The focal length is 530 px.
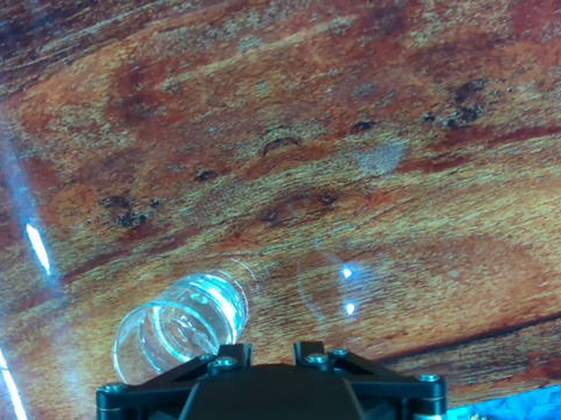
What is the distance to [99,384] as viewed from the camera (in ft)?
1.751

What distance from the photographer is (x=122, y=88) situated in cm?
49.1

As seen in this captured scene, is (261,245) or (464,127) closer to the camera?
(464,127)

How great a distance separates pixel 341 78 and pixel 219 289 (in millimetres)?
215

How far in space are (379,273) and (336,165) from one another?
10.6 cm

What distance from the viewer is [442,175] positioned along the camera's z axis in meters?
0.462

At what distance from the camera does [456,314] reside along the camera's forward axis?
18.72 inches

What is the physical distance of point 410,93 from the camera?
1.501 ft

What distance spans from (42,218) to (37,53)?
0.158 metres

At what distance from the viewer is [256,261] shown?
495mm

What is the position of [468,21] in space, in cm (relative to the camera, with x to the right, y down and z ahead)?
(15.6, -15.7, 44.5)

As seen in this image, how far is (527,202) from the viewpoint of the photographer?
0.456m

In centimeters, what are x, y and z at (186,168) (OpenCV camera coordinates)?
(-8.8, -3.9, 49.2)

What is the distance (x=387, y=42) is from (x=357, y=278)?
0.685 ft

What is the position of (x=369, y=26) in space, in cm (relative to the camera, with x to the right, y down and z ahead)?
(7.6, -15.7, 45.5)

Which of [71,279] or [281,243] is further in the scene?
[71,279]

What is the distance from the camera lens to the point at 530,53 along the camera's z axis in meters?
0.441

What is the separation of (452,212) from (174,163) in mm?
256

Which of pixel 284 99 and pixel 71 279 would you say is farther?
pixel 71 279

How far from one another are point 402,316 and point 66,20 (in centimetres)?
41.3

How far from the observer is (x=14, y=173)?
51.6 centimetres
